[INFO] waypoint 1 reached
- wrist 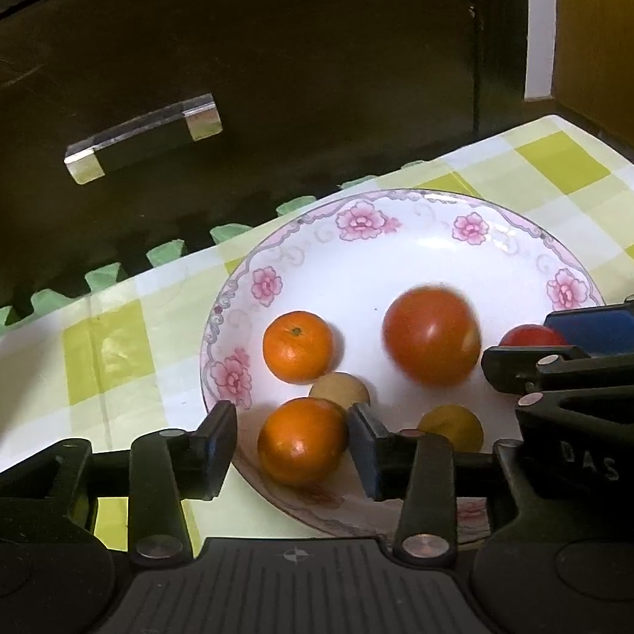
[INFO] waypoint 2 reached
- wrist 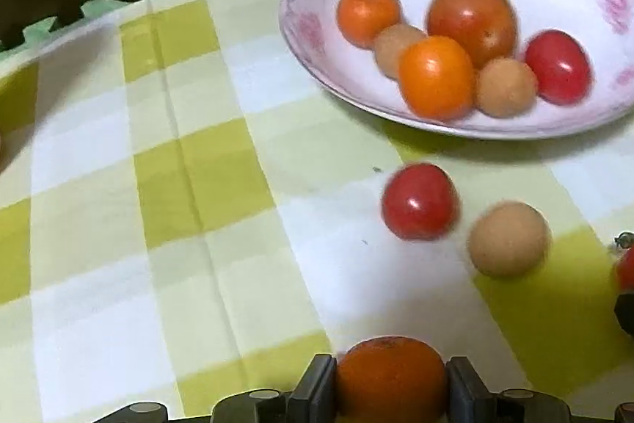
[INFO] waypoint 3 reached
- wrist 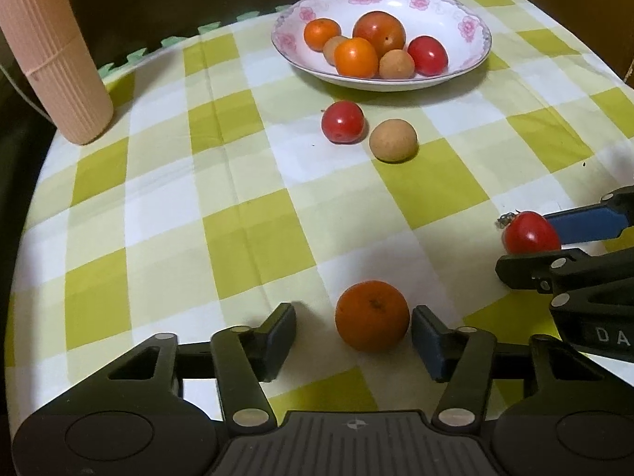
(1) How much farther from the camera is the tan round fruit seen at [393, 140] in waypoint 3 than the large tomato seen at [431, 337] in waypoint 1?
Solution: 3.2 centimeters
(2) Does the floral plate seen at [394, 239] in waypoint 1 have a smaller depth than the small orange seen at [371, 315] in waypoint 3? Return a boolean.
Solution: False
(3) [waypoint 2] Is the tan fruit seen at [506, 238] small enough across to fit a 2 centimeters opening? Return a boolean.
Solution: False
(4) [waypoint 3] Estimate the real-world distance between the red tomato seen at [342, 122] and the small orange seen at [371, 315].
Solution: 13.0 centimeters
